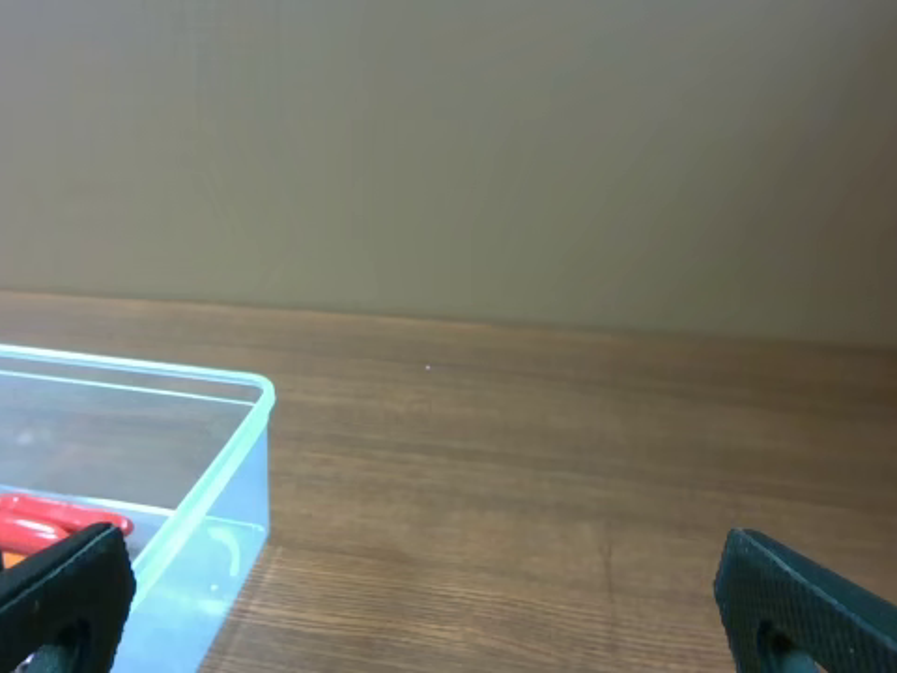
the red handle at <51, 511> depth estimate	34cm.
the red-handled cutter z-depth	31cm.
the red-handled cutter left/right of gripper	Left.
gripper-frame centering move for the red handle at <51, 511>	Left 21cm, then down 16cm.
